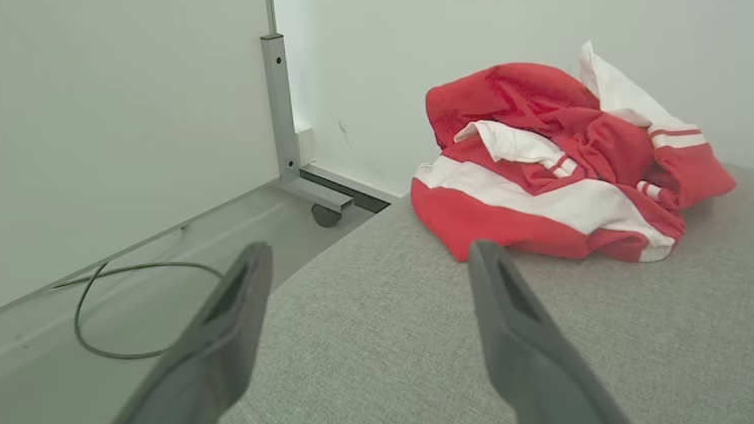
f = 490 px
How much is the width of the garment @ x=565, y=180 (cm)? Probably around 21.5 cm.
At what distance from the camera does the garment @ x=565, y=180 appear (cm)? 35.6 cm.
